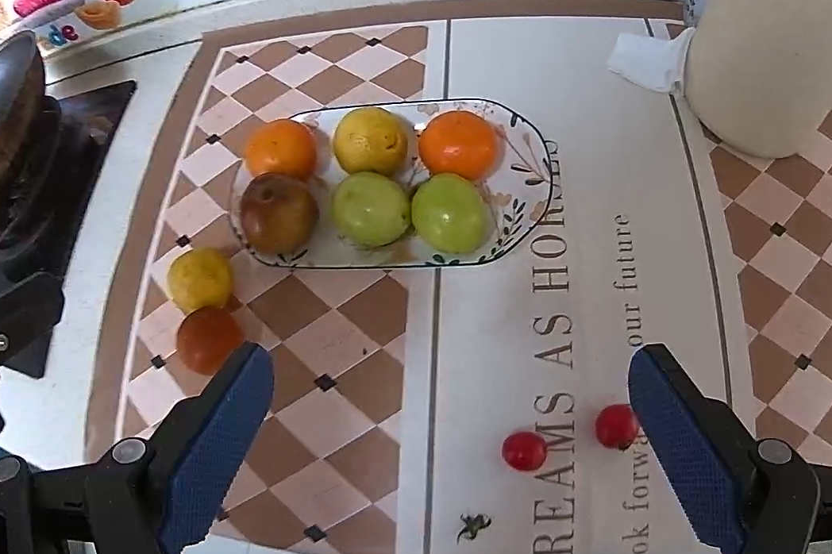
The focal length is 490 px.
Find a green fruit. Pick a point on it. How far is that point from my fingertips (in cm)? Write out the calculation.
Where the fingertips would meet: at (453, 349), depth ≈ 12.9 cm
Green fruit: at (450, 214), depth ≈ 35.0 cm
Ahead = object depth - fingertip depth = 35.0 - 12.9 = 22.1 cm
Right of the fingertips ≈ 0.0 cm
Down from the fingertips ≈ -3.6 cm
Distance = sqrt(ahead^2 + right^2 + down^2) = sqrt(22.1^2 + 0.0^2 + (-3.6)^2) = 22.4 cm
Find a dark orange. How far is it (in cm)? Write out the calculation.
Pixel: (459, 143)
Edges: (418, 137), (497, 150)
Span in the image = sqrt((497 - 418)^2 + (150 - 137)^2) = 80 px
Actual span ≈ 6.4 cm
Depth = focal length * actual span / span in the image = 490 * 6.4 / 80 = 39.2 cm
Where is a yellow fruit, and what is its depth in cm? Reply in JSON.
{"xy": [198, 278], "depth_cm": 35.5}
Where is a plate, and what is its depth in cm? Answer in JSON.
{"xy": [516, 193], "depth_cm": 40.2}
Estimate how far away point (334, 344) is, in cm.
37.0
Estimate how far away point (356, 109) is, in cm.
39.5
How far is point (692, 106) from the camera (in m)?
0.43
